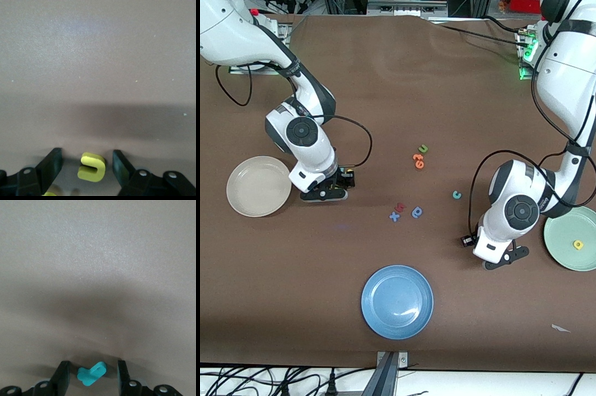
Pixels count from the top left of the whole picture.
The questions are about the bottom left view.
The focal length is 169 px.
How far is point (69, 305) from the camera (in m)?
0.15
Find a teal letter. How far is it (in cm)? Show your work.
Position in the image: (91, 373)
Edge pixels: (77, 378), (106, 370)
Size in pixels = √((106 − 77)² + (378 − 370)²) = 30 px
True size ≈ 2.7 cm
Distance = focal length × true size / size in pixels = 169 × 2.7 / 30 = 15.2 cm
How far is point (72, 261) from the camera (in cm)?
14.0
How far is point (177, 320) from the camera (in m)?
0.15
